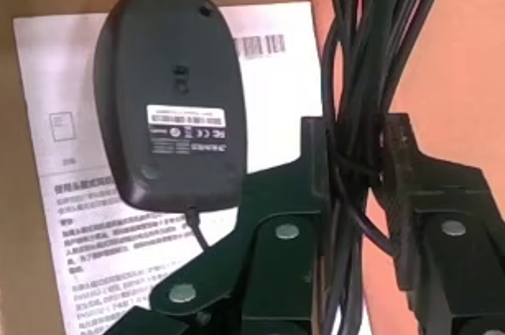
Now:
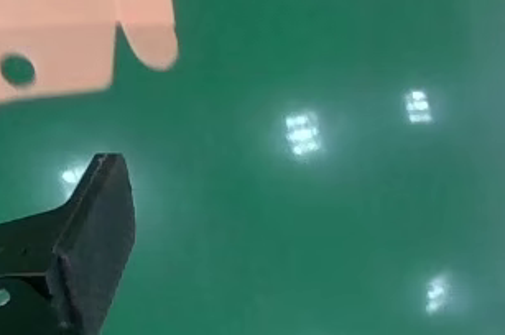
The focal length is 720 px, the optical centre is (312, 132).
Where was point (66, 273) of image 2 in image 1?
on the gripper
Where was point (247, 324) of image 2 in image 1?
out of view
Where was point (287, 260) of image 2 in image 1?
out of view
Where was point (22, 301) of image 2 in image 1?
on the gripper
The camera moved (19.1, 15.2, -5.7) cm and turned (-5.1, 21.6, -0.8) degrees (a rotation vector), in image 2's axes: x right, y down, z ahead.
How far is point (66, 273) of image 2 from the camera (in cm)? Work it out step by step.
Match in image 1: it moves with the camera, so can't triangulate
Estimated depth ~ 11.2 cm
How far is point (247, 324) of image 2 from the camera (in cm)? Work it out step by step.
Match in image 1: out of view, so can't triangulate
Estimated depth ~ 66.2 cm
